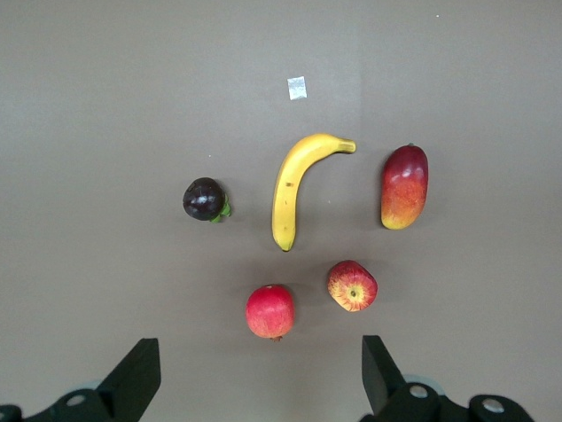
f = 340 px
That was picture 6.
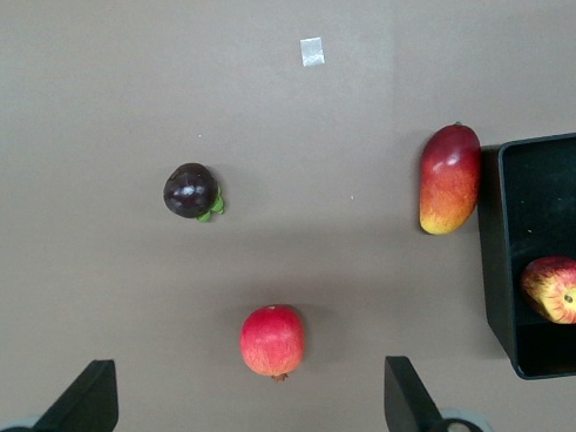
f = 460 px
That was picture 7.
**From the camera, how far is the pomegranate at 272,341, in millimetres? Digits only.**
507

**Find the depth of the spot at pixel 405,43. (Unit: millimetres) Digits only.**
502

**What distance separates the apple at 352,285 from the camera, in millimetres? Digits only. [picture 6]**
485

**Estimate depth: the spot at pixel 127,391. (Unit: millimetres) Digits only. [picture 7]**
605

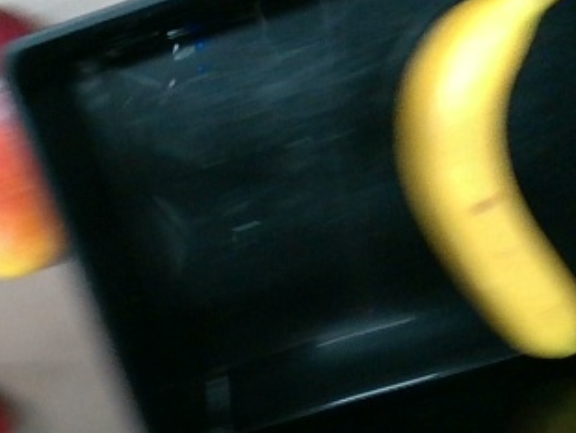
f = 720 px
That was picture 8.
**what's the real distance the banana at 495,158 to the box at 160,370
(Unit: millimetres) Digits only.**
183

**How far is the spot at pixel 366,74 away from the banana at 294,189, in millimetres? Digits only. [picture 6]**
192

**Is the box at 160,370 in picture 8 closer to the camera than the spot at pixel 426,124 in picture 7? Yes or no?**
yes

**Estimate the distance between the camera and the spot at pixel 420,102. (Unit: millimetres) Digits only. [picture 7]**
513

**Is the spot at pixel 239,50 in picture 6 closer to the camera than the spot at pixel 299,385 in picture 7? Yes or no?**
yes

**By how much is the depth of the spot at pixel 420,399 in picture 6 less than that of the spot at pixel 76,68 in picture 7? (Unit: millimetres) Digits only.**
429

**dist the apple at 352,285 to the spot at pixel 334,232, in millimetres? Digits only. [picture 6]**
90

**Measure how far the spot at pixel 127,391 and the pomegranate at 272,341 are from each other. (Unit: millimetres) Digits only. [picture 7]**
238

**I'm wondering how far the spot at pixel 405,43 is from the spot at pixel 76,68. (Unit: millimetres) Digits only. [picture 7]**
386

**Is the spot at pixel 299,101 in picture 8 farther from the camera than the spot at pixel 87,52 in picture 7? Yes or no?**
no

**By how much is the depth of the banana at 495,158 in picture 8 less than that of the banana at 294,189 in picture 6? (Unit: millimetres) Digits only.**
154

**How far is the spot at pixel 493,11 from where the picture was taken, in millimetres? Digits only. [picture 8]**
327

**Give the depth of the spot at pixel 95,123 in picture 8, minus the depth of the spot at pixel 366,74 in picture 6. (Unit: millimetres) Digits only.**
-148

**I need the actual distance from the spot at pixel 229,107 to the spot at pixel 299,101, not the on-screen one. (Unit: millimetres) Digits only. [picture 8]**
34

